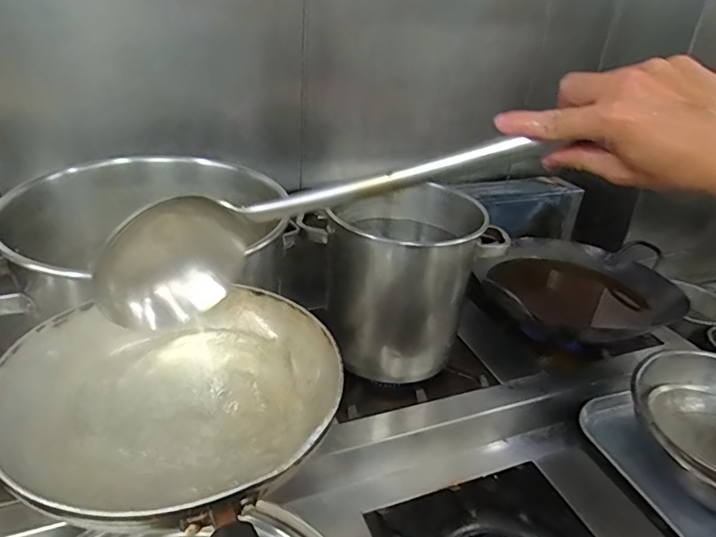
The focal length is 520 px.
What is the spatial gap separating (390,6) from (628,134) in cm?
81.3

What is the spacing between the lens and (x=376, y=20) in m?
1.021

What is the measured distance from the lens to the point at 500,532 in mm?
774

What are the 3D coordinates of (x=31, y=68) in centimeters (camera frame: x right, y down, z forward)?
(-53.9, -33.1, 84.0)

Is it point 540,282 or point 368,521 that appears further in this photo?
point 540,282

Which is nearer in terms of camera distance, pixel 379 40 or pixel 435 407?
pixel 435 407

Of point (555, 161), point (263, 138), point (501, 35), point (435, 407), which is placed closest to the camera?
point (555, 161)

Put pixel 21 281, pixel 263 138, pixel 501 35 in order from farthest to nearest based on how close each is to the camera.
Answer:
pixel 501 35
pixel 263 138
pixel 21 281

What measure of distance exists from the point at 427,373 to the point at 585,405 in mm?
296

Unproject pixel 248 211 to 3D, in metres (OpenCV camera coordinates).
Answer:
(-0.093, -0.048, 0.437)

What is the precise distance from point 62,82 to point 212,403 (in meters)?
0.698

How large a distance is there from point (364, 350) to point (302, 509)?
0.821 feet

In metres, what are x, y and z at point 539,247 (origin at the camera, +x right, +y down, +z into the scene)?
(0.416, -0.048, 1.196)

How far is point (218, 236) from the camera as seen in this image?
453 millimetres

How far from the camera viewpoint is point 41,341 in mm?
454

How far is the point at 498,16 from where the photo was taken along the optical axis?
1.197 meters

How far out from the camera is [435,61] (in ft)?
3.589

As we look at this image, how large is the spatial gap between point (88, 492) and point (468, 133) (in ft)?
3.361

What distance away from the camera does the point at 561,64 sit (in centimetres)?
124.6

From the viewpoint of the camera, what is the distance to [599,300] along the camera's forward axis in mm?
1303

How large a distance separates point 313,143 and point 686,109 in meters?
0.848

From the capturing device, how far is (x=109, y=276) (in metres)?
0.413

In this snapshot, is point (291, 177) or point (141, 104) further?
point (291, 177)
